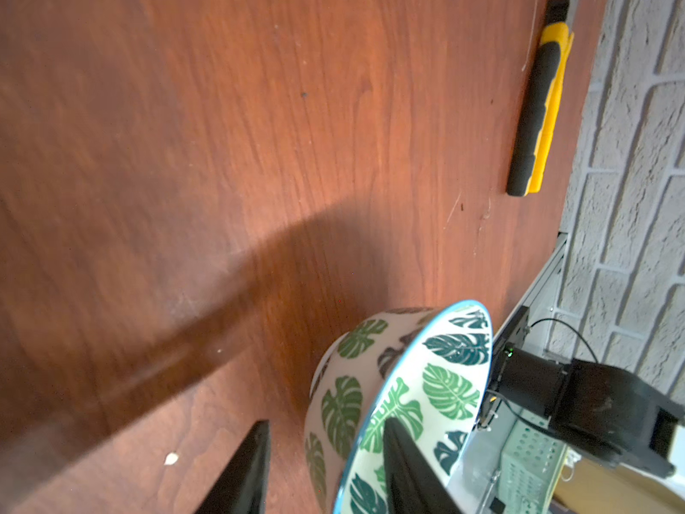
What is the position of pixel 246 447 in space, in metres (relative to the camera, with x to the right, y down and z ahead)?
(-0.027, 0.049, 0.077)

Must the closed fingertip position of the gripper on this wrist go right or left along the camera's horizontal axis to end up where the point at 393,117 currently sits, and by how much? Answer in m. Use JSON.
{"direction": "right", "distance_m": 0.029}

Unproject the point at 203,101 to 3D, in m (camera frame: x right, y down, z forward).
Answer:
(-0.042, -0.043, 0.085)

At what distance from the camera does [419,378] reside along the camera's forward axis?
163mm

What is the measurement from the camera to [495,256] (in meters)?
0.306

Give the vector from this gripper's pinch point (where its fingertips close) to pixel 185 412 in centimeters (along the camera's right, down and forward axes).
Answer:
(-5.3, 0.0, 0.8)

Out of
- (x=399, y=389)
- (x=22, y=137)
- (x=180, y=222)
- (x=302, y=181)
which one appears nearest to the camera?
(x=22, y=137)

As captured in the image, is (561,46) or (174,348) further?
(561,46)

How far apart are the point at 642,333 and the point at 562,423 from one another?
374mm

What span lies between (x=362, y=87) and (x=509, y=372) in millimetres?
366

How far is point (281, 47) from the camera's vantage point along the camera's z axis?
0.324ft

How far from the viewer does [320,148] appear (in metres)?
0.119

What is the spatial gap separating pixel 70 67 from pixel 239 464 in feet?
0.320

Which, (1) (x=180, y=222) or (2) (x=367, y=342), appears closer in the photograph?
(1) (x=180, y=222)

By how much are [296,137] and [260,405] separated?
108 millimetres

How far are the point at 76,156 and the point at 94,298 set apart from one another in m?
0.035

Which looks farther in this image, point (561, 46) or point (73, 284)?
point (561, 46)

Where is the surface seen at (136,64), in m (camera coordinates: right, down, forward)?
(-0.053, -0.046, 0.073)

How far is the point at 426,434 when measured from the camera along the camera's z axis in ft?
0.521

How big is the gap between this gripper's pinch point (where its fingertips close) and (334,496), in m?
0.023

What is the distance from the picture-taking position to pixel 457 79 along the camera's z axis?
0.181 meters

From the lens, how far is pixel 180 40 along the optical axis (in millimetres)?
78

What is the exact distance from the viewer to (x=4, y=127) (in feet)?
0.194

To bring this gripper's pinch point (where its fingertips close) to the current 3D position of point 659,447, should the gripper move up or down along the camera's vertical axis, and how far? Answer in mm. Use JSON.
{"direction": "down", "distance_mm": 118}

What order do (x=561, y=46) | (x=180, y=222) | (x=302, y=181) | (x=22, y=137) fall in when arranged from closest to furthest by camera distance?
1. (x=22, y=137)
2. (x=180, y=222)
3. (x=302, y=181)
4. (x=561, y=46)

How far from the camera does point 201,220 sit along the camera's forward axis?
0.092 metres

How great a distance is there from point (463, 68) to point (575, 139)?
37.5 cm
